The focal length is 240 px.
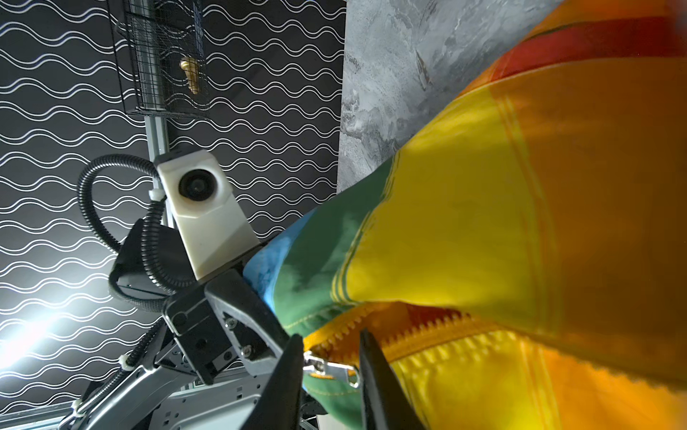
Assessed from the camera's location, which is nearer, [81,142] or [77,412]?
[77,412]

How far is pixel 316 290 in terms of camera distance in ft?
0.310

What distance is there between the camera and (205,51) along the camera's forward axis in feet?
1.646

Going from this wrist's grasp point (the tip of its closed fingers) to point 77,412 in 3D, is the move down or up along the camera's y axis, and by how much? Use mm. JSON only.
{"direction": "down", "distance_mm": 181}

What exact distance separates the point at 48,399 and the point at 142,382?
607 mm

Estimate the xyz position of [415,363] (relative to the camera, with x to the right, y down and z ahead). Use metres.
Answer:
(0.031, 0.053, 0.087)

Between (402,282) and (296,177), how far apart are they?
1.833 ft

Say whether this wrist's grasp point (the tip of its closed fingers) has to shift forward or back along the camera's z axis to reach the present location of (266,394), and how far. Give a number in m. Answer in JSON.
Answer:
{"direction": "back", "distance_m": 0.029}

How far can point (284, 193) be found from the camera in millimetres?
619

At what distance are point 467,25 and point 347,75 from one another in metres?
0.324

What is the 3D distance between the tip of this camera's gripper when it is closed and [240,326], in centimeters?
7.5

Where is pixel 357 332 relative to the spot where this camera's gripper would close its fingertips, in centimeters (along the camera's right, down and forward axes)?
(1.2, -0.4, 0.1)

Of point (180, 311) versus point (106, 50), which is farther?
point (106, 50)

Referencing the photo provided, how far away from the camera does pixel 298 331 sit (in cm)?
10.0

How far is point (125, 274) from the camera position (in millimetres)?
194

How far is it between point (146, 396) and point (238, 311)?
0.257 m

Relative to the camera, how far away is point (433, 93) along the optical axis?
0.250 m

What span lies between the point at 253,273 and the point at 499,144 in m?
0.134

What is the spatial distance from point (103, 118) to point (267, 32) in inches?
14.51

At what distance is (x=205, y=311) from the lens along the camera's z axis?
15.3cm

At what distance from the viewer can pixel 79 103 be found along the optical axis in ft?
1.507

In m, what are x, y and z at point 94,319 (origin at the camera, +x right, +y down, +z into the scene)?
(-0.547, 0.240, 0.556)

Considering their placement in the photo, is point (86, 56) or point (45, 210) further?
point (45, 210)

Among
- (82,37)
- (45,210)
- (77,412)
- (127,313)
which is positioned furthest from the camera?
(127,313)

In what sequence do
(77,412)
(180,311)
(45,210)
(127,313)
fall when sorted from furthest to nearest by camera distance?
(127,313) → (45,210) → (77,412) → (180,311)

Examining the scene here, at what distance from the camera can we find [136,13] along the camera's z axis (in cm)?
44.3

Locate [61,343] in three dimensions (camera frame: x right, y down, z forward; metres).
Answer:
(-0.614, 0.288, 0.548)
